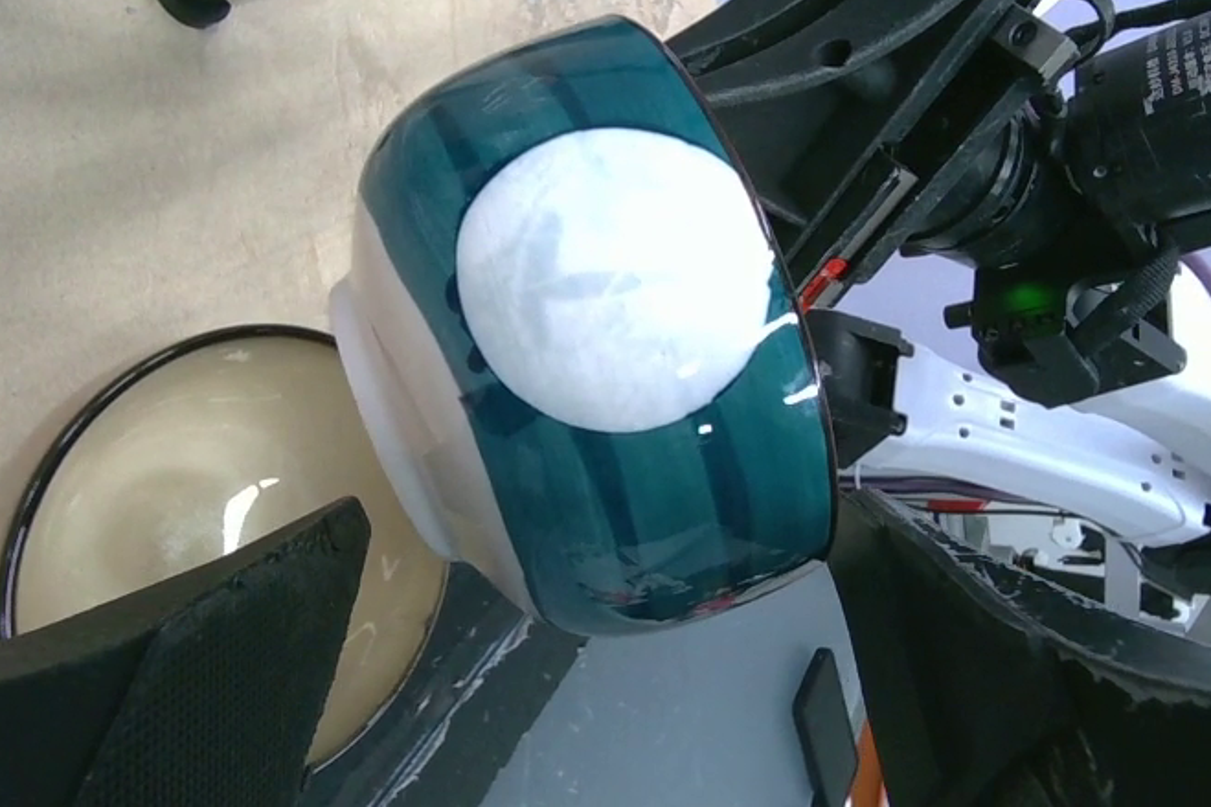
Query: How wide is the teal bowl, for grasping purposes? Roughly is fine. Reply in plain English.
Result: Probably around 0.07 metres.
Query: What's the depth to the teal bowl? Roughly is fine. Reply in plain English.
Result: About 0.11 metres from the camera.
